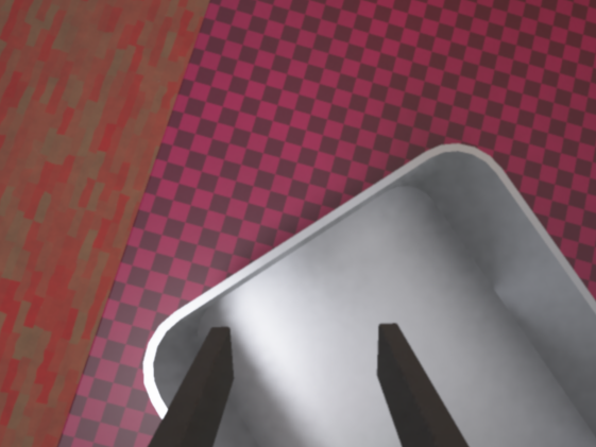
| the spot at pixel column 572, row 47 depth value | 10.0 inches |
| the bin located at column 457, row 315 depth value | 8.7 inches |
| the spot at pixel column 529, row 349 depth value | 8.6 inches |
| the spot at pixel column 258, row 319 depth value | 8.6 inches |
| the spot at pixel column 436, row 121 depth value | 9.6 inches |
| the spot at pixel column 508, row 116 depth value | 9.6 inches |
